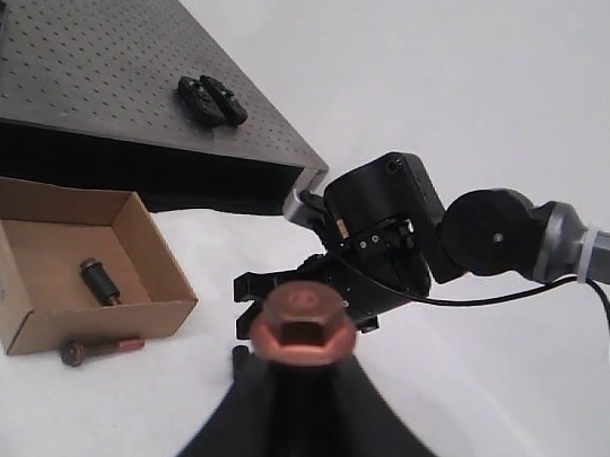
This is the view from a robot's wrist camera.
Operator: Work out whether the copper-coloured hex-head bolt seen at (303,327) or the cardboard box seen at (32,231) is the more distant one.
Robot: cardboard box
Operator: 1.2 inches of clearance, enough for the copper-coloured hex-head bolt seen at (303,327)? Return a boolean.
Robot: true
